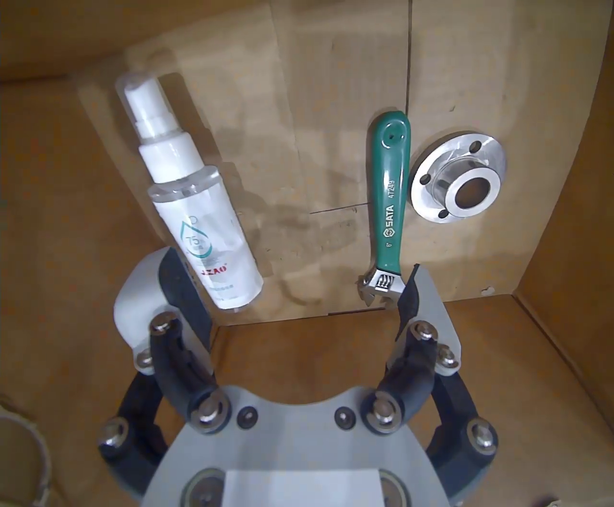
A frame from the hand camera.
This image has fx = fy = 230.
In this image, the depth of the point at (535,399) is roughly 13.6 centimeters.
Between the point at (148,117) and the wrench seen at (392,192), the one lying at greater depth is the wrench seen at (392,192).
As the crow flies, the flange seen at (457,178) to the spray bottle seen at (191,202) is 14.2 centimeters.
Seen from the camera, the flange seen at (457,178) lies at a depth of 12.1 centimeters.
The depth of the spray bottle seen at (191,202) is 11.7 centimeters.
